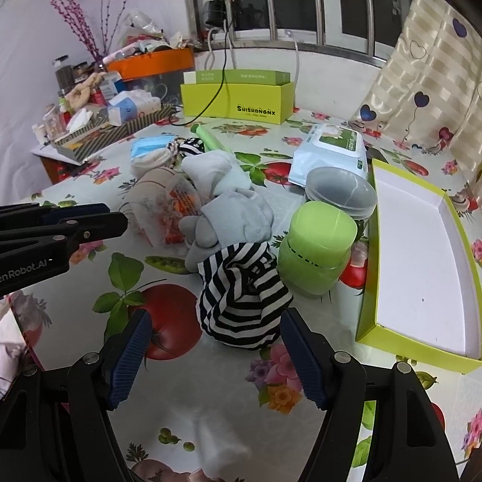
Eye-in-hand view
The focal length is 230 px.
Q: If the camera image is displayed rotated a half-turn, which side, left or right, would the black-and-white striped sock ball be on relative to the green jar? Format: JSON
A: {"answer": "right"}
Q: If a horizontal line swept up the image from its bottom edge, which would it touch first, the green jar or the wipes pack? Format: JSON
A: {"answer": "the green jar"}
Q: If a gripper meant to grasp the rightmost of the black-and-white striped sock ball or the green jar in the image slipped onto the other one, which did it end up grasping? Format: JSON
A: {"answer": "the black-and-white striped sock ball"}
Q: A person stands in front of the camera, facing it. Which of their hands, left or right, is farther from the wipes pack? Format: JSON
A: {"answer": "right"}
Q: Sliding a ruler held flat across the picture from its top edge downward, which of the green jar or the wipes pack does the ruler reach first? Format: JSON
A: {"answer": "the wipes pack"}
Q: Suppose the green jar and the wipes pack were aligned directly in front of the lens, one behind the other. Which would be hidden, the green jar or the wipes pack? Format: JSON
A: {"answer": "the wipes pack"}
